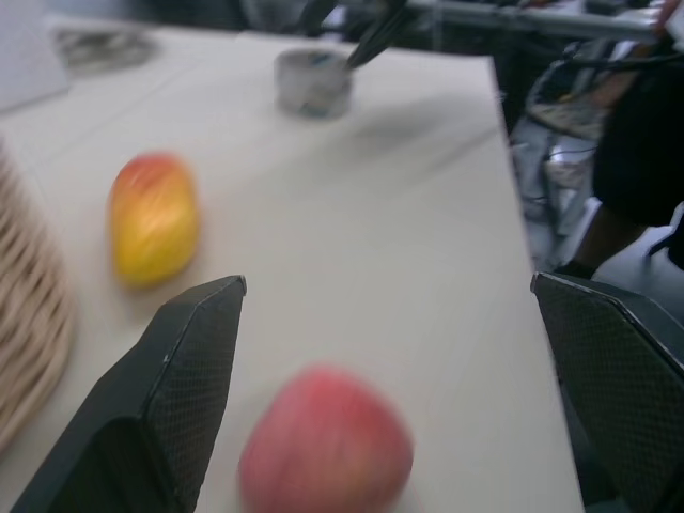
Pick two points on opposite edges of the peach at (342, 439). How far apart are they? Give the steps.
Actual size ~ 5.6 cm
Edge pixels: (250, 439), (410, 439)
Size in the image = 410 - 250 = 160 px
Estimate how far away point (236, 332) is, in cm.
9.6
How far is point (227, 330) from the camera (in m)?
0.089
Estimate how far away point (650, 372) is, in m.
0.065
